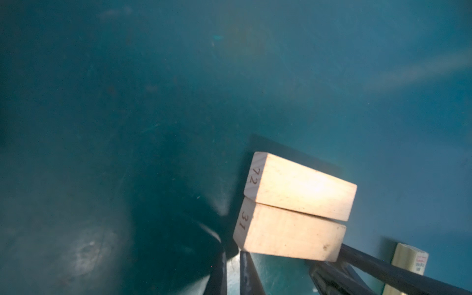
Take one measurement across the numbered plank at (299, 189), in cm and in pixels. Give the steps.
Real span ≈ 2.4 cm
Edges: (294, 210), (306, 167)
Apparent span = √((306 − 294)² + (210 − 167)²) = 45 px
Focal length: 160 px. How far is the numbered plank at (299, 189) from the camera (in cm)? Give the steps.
Distance = focal length × real span / apparent span = 160 × 2.4 / 45 = 8.5 cm
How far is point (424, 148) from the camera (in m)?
0.16
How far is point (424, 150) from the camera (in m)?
0.16
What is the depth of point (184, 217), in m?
0.09
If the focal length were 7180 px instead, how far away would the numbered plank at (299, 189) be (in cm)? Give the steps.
Distance = focal length × real span / apparent span = 7180 × 2.4 / 45 = 382.9 cm
